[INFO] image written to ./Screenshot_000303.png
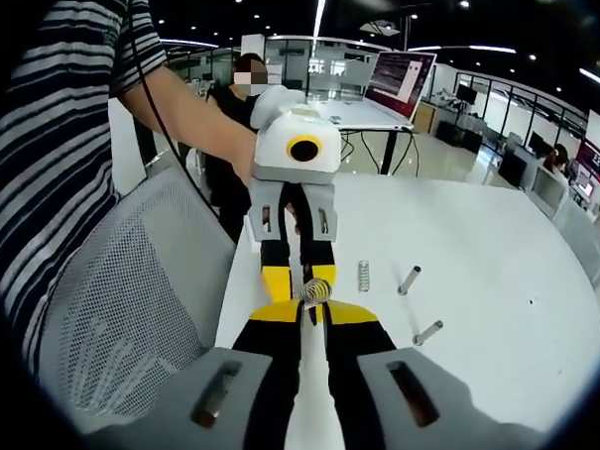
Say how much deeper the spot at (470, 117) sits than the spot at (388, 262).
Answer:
Taking the spot at (388, 262) as the reference, the spot at (470, 117) is farther away by 109.4 inches.
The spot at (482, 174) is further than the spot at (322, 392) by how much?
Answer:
The spot at (482, 174) is farther from the camera than the spot at (322, 392) by 92.3 inches.
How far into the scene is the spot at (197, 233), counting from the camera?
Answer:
Along the camera's viewing axis, the spot at (197, 233) is 11.2 inches out.
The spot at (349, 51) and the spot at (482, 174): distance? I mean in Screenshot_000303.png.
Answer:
Straight-line distance, the spot at (349, 51) to the spot at (482, 174): 164.1 inches.
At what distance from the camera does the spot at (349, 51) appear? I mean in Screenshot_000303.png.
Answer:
From where the picture was taken, the spot at (349, 51) is about 148.8 inches away.
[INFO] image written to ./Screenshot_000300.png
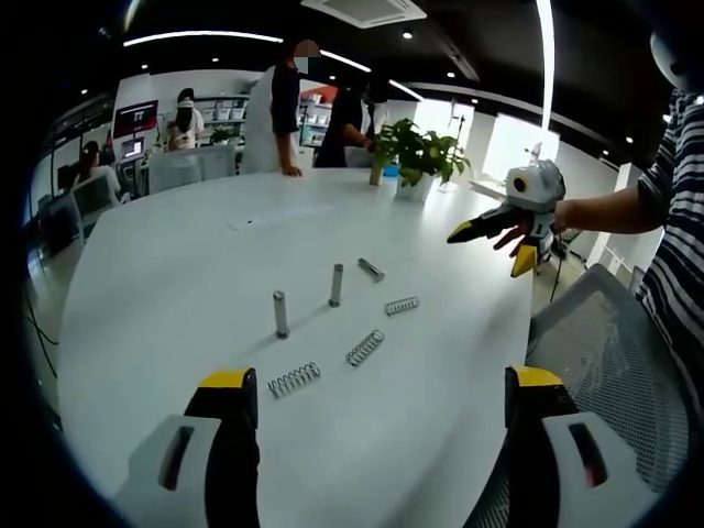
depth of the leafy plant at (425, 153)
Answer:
The range from the camera to the leafy plant at (425, 153) is 29.0 inches.
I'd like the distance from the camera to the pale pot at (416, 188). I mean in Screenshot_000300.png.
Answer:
From the look of it, the pale pot at (416, 188) is 33.6 inches from the camera.
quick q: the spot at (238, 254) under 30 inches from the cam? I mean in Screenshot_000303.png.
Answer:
Yes.
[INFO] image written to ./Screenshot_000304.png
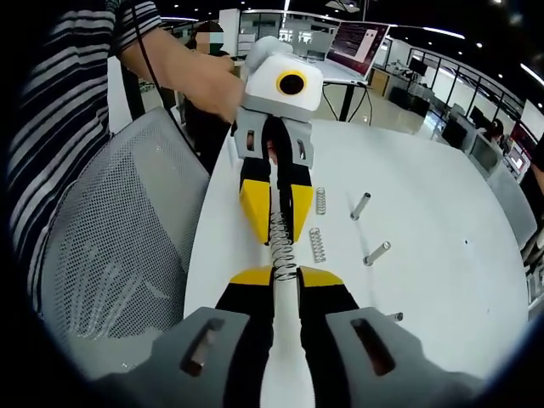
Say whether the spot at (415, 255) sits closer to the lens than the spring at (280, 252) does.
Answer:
No.
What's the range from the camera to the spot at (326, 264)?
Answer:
The estimated depth of the spot at (326, 264) from the camera is 9.5 inches.
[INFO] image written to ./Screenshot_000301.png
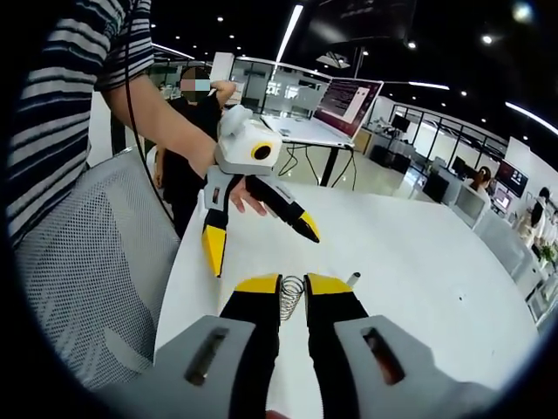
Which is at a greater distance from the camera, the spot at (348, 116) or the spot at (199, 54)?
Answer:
Of the spot at (348, 116) and the spot at (199, 54), the more remote from the camera is the spot at (199, 54).
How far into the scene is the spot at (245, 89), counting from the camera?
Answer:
The spot at (245, 89) lies at roughly 185.7 inches from the camera.
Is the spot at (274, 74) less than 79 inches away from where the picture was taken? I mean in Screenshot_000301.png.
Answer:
No.
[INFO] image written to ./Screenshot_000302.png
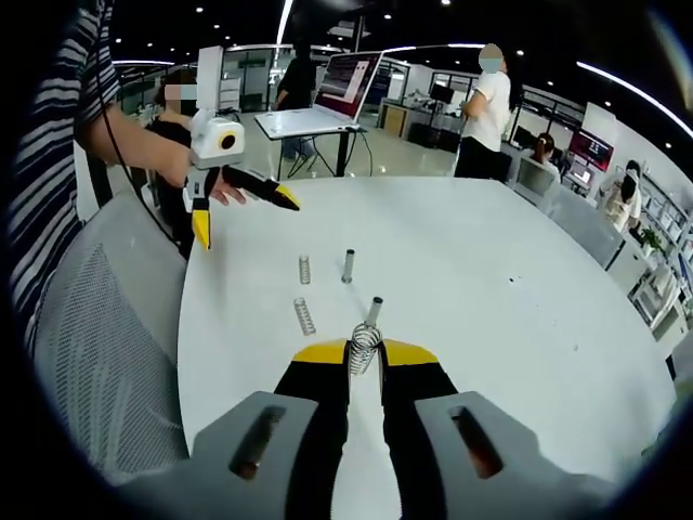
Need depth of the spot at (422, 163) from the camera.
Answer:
The spot at (422, 163) has a depth from the camera of 137.5 inches.
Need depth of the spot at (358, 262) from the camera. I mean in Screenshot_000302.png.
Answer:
The range from the camera to the spot at (358, 262) is 16.2 inches.
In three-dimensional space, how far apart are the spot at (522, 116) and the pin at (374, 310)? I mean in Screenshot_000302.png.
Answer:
A straight line from the spot at (522, 116) to the pin at (374, 310) would be 233.4 inches long.
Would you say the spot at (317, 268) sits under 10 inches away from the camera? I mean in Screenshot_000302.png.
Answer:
No.
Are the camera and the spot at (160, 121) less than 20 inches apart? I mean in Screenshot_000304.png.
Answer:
Yes.
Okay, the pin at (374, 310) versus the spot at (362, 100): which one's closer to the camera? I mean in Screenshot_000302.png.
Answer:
Between the pin at (374, 310) and the spot at (362, 100), the one more in the foreground is the pin at (374, 310).
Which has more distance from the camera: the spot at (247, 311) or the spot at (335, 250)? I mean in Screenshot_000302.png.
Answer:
From the camera's viewpoint, the farther of the spot at (335, 250) and the spot at (247, 311) is the spot at (335, 250).
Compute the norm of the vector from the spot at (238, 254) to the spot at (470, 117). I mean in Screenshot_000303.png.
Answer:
Between the spot at (238, 254) and the spot at (470, 117), the distance is 215.1 inches.
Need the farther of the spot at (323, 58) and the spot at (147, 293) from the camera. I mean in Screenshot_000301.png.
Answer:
Of the spot at (323, 58) and the spot at (147, 293), the camera is farther from the spot at (323, 58).
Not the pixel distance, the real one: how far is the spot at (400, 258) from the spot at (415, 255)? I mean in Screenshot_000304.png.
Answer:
A straight line from the spot at (400, 258) to the spot at (415, 255) would be 1.6 inches long.
